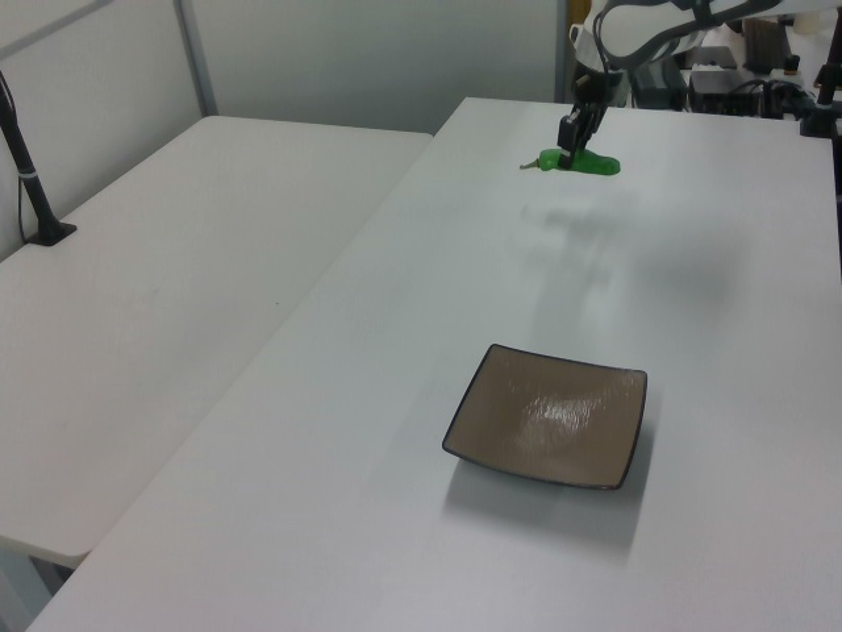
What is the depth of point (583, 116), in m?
1.295
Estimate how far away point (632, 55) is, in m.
1.094
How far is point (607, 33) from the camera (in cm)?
109.9
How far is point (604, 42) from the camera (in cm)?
111.0
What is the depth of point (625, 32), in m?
1.079
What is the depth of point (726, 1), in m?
0.994
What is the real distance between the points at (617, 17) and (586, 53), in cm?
15.6
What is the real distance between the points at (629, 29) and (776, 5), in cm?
18.3
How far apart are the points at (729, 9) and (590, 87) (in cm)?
29.4
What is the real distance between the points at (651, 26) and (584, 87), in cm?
21.6
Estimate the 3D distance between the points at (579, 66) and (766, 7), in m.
0.342
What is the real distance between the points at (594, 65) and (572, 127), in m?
0.099
